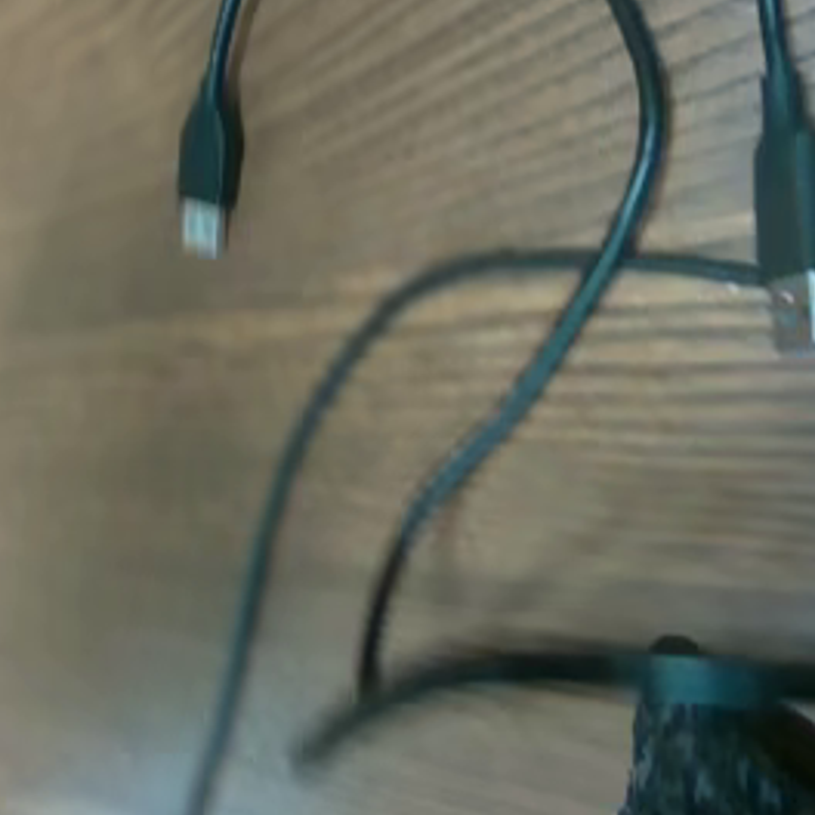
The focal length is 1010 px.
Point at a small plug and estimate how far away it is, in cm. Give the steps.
Location: (211, 137)
Opposite edges: (211, 78), (211, 257)
Size in pixels = 257 − 78 = 179 px
Actual size ≈ 5.0 cm
Distance = focal length × actual size ÷ size in pixels = 1010 × 5.0 ÷ 179 = 28.2 cm
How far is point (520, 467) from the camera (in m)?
0.226
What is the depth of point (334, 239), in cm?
25.8
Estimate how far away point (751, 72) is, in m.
0.188
